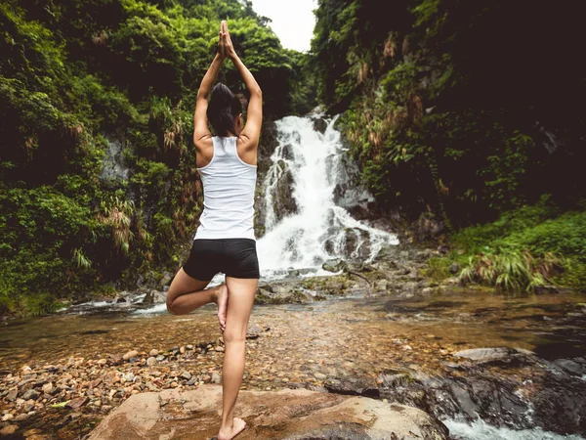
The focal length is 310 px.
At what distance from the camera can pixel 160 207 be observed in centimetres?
1063

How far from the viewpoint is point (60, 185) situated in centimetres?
759

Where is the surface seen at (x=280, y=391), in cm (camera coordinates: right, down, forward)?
(-8, 119, 213)

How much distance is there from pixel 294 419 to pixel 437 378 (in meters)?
1.44

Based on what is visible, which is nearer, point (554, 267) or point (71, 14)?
point (554, 267)

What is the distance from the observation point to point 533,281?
634 cm

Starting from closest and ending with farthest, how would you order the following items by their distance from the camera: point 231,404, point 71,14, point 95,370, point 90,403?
1. point 231,404
2. point 90,403
3. point 95,370
4. point 71,14

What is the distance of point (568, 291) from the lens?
5887mm

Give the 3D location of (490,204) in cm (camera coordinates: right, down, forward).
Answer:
(624, -48, 972)

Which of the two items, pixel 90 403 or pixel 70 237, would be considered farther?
pixel 70 237

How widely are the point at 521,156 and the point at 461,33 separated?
13.9 feet

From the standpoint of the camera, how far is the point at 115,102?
32.8 feet

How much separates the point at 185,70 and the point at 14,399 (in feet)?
48.6

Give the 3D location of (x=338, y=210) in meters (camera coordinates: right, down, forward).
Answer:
(2.07, -0.42, 14.06)

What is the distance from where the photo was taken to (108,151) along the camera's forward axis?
9445 mm

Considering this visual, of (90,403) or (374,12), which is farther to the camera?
(374,12)

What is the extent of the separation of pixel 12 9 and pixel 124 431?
11032mm

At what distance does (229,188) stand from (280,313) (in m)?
4.17

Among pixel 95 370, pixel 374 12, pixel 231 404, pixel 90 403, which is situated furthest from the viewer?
pixel 374 12

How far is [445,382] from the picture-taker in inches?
97.0

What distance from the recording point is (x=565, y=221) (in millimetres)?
7473

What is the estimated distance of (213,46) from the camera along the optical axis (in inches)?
639

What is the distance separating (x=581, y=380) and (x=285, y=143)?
17.3 meters
